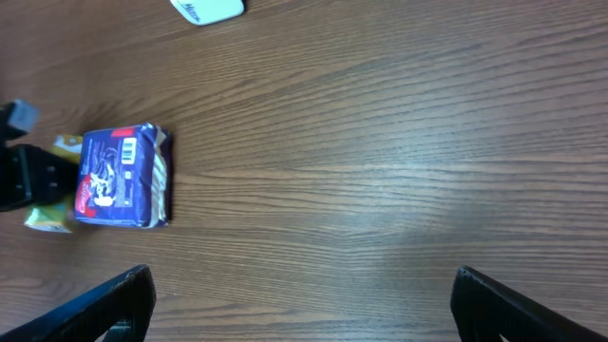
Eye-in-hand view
### Is the purple pack at (123,194) left or right of the gripper, and by how much?
[A] right 22.5 centimeters [B] left 22.5 centimeters
B

### How far forward must the end effector still travel before its fingertips come level with the purple pack at (123,194)?
[A] 7.0 centimeters [B] 26.4 centimeters [C] 51.2 centimeters [D] 13.6 centimeters
B

